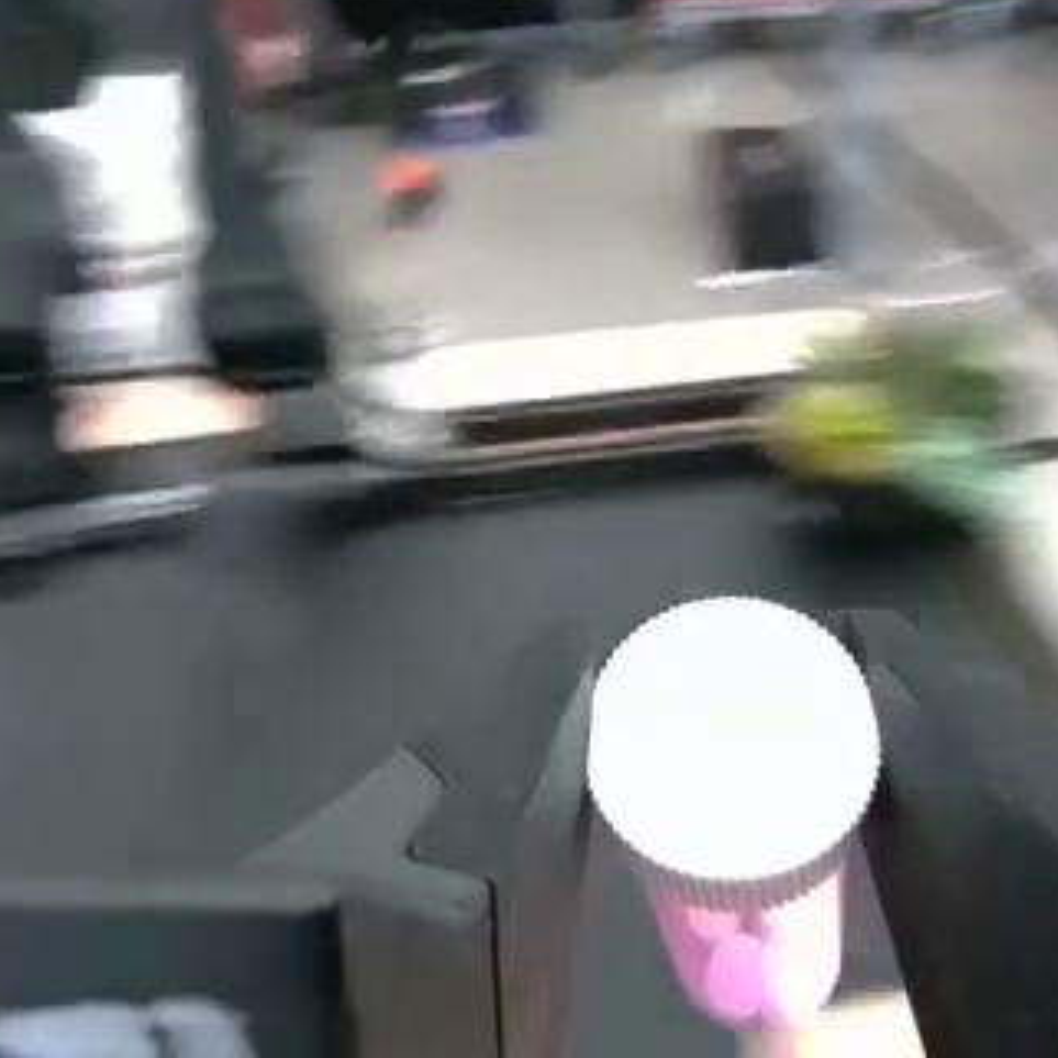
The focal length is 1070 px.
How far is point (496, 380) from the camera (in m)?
0.727
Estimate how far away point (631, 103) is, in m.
3.937
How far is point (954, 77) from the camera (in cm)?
405.0
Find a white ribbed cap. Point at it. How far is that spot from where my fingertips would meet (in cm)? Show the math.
Where the fingertips would meet: at (710, 653), depth ≈ 10.9 cm
White ribbed cap: at (730, 726), depth ≈ 10.0 cm
Ahead = object depth − fingertip depth = 10.0 − 10.9 = -0.9 cm
Right of the fingertips ≈ 0.1 cm
Down from the fingertips ≈ 0.5 cm
Total distance = √(ahead² + right² + down²) = √((-0.9)² + 0.1² + 0.5²) = 1.0 cm
